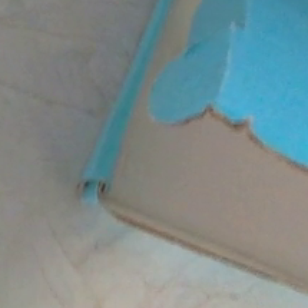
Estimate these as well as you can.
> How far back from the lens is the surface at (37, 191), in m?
0.189 meters or so.
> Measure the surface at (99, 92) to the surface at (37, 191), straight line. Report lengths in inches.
Close to 1.6 inches.
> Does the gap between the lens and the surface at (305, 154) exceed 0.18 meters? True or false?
false
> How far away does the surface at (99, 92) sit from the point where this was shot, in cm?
It's roughly 20.1 centimeters from the lens.
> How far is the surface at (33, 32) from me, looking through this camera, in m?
It's about 0.197 meters away.
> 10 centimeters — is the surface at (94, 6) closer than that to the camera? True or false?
false
